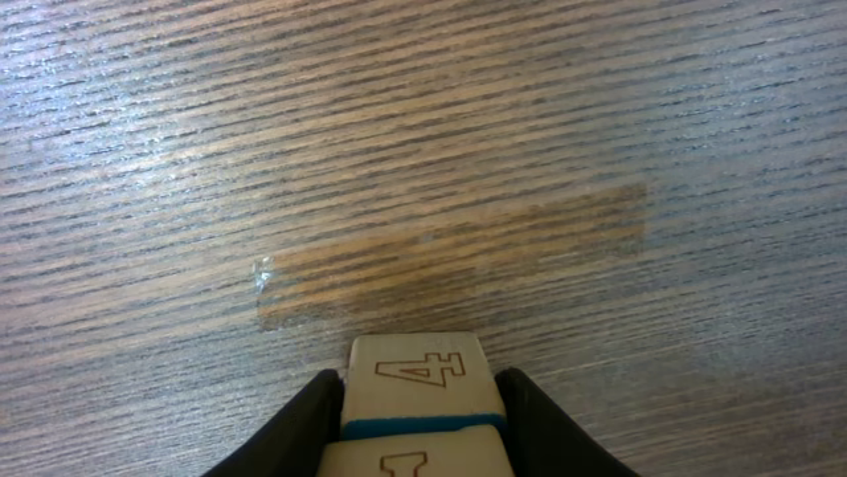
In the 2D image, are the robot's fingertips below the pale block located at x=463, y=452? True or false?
False
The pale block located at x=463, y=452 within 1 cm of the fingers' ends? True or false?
False
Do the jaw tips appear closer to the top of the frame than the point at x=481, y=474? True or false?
True
